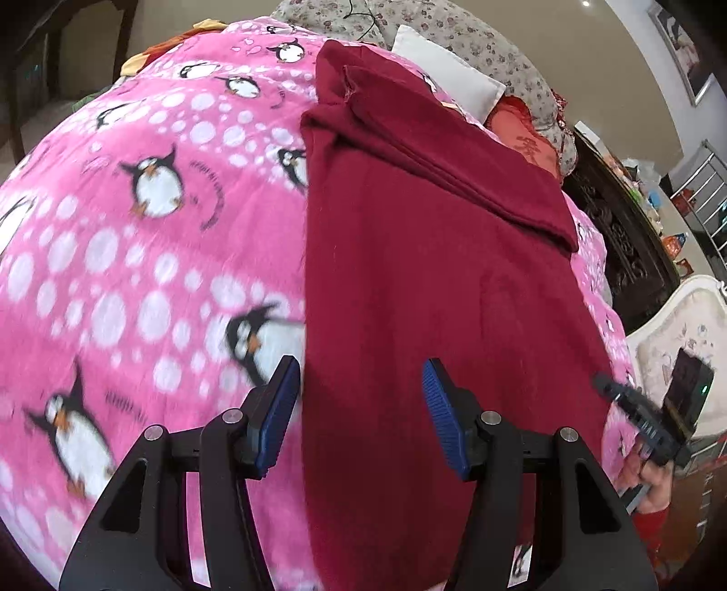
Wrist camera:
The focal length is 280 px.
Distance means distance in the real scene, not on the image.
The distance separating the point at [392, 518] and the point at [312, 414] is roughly 7 centimetres.
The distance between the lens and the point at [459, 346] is 17 centimetres.
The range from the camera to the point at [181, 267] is 11 centimetres.
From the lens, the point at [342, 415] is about 12 centimetres away.
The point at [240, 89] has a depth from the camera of 18 centimetres.
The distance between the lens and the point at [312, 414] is 12 centimetres.
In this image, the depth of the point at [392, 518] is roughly 11 centimetres.
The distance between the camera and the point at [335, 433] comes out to 12 centimetres.
